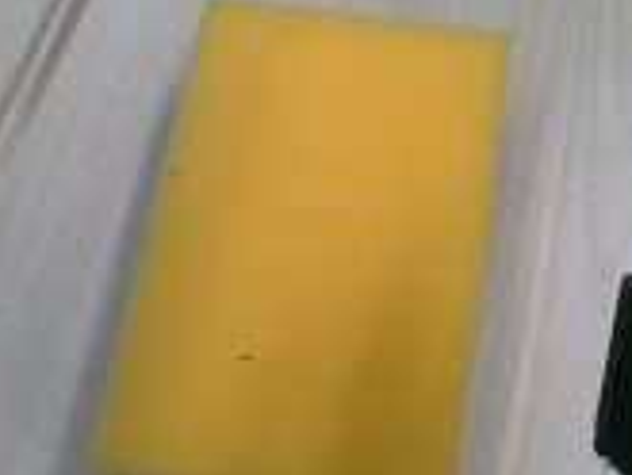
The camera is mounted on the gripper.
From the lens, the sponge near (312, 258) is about 17 centimeters away.
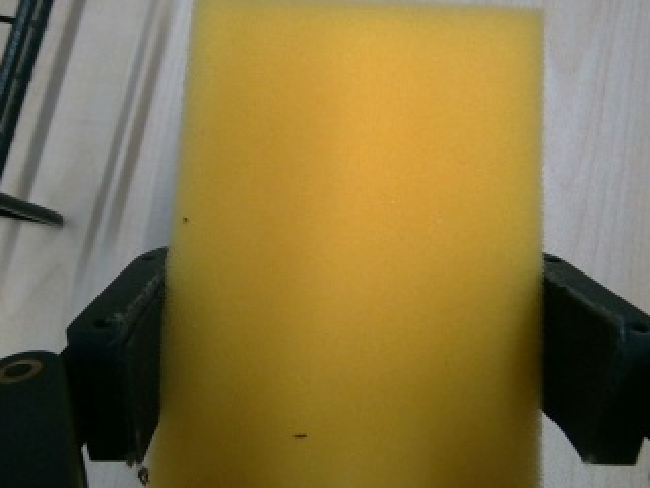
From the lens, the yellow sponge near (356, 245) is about 8 centimeters away.
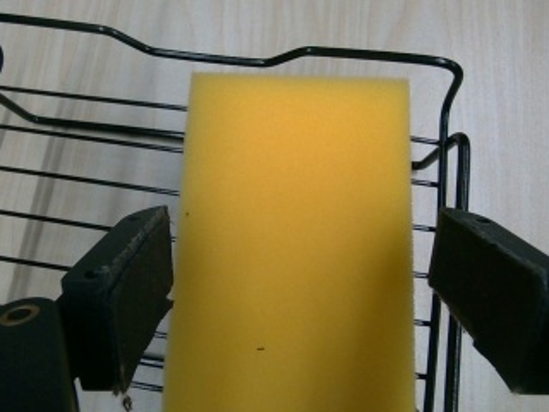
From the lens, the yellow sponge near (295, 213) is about 11 centimeters away.
